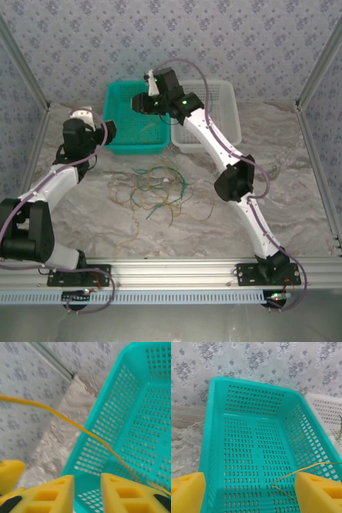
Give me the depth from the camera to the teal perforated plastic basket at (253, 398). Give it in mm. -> 408 millimeters.
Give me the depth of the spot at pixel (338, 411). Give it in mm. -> 504 millimeters.
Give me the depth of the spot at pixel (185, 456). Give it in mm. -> 295 millimeters.
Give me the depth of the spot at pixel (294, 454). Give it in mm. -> 377 millimeters.
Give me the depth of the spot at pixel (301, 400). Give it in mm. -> 404 millimeters.
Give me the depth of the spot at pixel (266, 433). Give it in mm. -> 414 millimeters.
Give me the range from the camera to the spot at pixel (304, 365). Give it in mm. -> 382 millimeters.
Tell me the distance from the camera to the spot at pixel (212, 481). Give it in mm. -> 215 millimeters.
